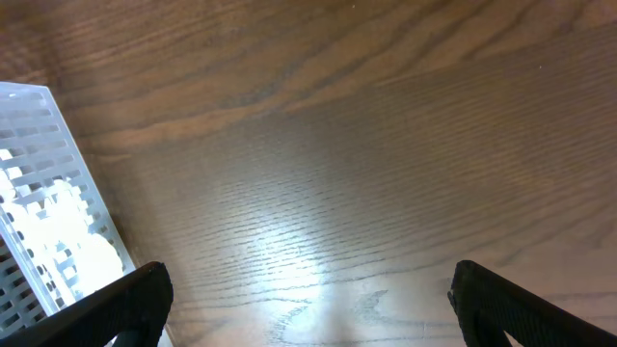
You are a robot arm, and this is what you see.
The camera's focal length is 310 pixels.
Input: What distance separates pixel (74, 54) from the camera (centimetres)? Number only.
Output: 25.8
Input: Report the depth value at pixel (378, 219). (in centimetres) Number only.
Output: 27.1
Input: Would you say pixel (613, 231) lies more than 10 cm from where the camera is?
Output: yes
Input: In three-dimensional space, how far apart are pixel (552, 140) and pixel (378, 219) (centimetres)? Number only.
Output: 14.9
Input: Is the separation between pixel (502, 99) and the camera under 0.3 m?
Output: yes
